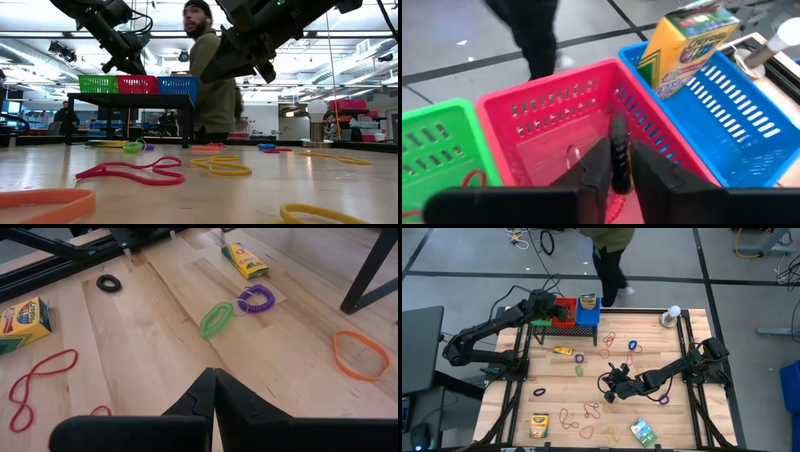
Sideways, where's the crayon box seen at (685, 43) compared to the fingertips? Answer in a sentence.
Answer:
For the fingers to line up with the crayon box seen at (685, 43), the hand should shift 4.9 cm to the right.
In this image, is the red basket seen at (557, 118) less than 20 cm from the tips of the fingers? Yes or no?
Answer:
Yes
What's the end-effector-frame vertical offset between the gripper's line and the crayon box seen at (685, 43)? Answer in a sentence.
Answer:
In the tool frame, the up-or-down offset from the tool line to the crayon box seen at (685, 43) is 5.4 cm up.
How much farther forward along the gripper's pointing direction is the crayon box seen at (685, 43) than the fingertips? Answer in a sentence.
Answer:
In the gripper's forward direction, the gap from the tips to the crayon box seen at (685, 43) measures 5.5 cm.
